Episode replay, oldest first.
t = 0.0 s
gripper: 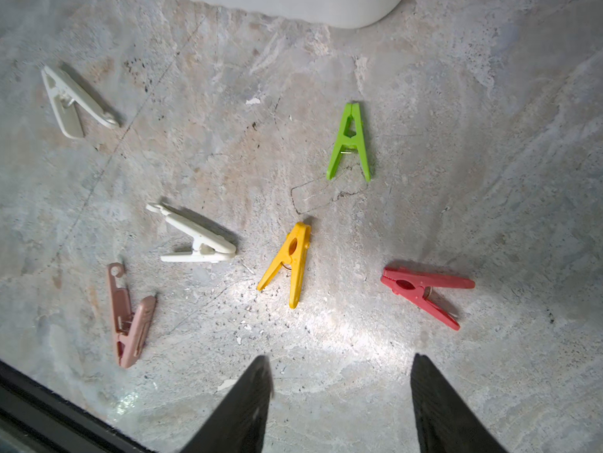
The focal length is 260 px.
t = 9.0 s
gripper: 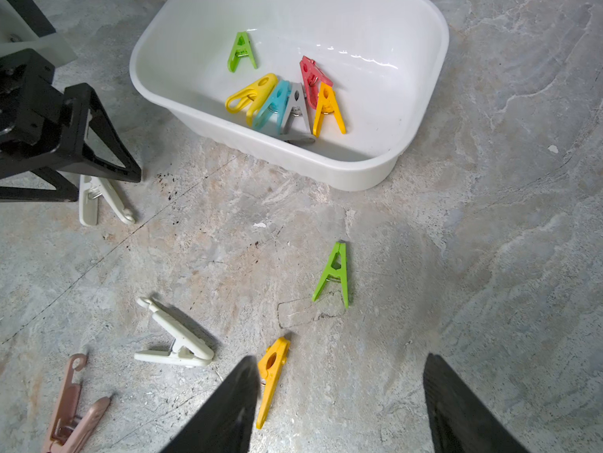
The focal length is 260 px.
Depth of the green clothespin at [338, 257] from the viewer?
around 220 mm
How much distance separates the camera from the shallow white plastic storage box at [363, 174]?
around 181 mm
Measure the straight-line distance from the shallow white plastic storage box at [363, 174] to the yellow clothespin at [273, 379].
around 152 mm
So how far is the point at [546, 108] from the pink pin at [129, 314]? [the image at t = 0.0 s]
around 336 mm
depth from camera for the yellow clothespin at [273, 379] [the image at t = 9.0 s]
around 196 mm
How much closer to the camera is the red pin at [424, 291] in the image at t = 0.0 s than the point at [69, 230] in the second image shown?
113 mm
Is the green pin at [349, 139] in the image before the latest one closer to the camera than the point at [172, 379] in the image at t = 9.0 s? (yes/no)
yes
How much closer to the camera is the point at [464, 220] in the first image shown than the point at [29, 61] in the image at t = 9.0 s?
34 mm
